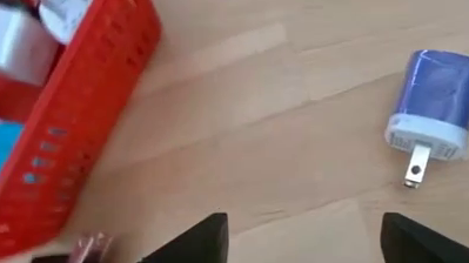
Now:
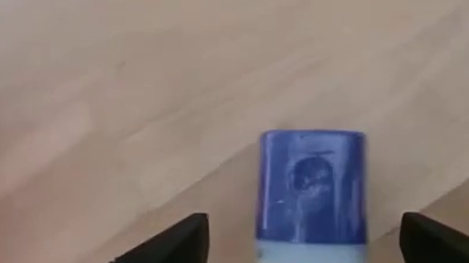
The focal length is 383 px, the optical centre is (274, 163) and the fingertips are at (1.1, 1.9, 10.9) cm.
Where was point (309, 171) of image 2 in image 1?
[443, 77]
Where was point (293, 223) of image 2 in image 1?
[424, 106]
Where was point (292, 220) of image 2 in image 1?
[424, 104]
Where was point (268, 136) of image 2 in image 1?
[421, 52]
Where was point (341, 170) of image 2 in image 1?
[465, 81]
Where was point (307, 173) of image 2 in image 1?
[441, 77]
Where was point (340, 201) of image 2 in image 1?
[458, 99]
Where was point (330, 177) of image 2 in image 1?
[457, 83]
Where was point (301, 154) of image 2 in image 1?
[441, 65]
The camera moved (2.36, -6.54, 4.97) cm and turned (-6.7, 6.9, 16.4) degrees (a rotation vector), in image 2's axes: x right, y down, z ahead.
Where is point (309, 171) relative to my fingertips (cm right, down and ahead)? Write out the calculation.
Match in image 1: (443, 77)
Lens distortion: small
Without the rotation = (443, 77) rotated by (6.7, -6.9, -16.4) degrees = (360, -5)
Parallax in y = -5 − 171 = -176 px
Pixels from centre = -5 − 163 = -168 px
Depth = (focal length × move down − pixels from centre × move ahead) / parallax = (383 × (-6.54) − (-168) × 4.97) / (-176) = (-2504.82 − (-834.96)) / (-176) = -1669.86 / (-176) = 9.5 cm
Right of the camera = (x − centre x) × depth / focal length = (309 − 274) × 9.5 / 383 = 0.9 cm
Down from the camera = (y − centre y) × depth / focal length = (171 − 163) × 9.5 / 383 = 0.2 cm
From the fingertips = (right, down, depth) − fingertips = (0.9, 0.2, 9.5) − (1.1, 1.9, 10.9) = (-0.2, -1.7, -1.4) cm
Between the fingers? no
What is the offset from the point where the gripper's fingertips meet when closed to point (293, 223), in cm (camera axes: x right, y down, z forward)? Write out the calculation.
Match in image 1: (424, 106)
Lens distortion: small
Without the rotation = (424, 106) rotated by (6.7, -6.9, -16.4) degrees = (349, 29)
Parallax in y = 29 − 223 = -194 px
Pixels from centre = 29 − 163 = -134 px
Depth = (focal length × move down − pixels from centre × move ahead) / parallax = (383 × (-6.54) − (-134) × 4.97) / (-194) = (-2504.82 − (-665.98)) / (-194) = -1838.84 / (-194) = 9.5 cm
Right of the camera = (x − centre x) × depth / focal length = (293 − 274) × 9.5 / 383 = 0.5 cm
Down from the camera = (y − centre y) × depth / focal length = (223 − 163) × 9.5 / 383 = 1.5 cm
From the fingertips = (right, down, depth) − fingertips = (0.5, 1.5, 9.5) − (1.1, 1.9, 10.9) = (-0.6, -0.4, -1.4) cm
Between the fingers? yes
